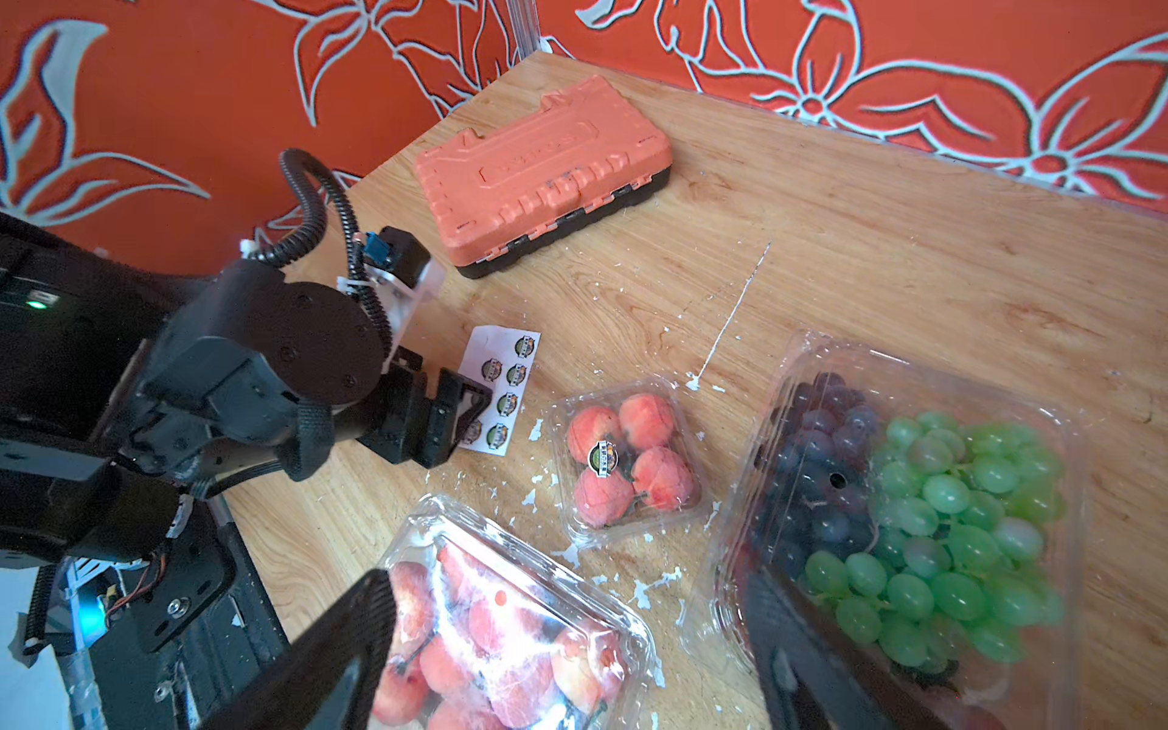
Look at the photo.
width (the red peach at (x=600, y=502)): 0.040 m.
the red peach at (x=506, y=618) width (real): 0.039 m.
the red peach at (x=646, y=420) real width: 0.040 m.
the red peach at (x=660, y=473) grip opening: 0.034 m.
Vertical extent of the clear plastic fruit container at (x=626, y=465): 0.043 m.
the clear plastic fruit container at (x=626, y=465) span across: 0.110 m.
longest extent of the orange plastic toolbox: 0.261 m.
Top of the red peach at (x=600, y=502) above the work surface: 0.040 m.
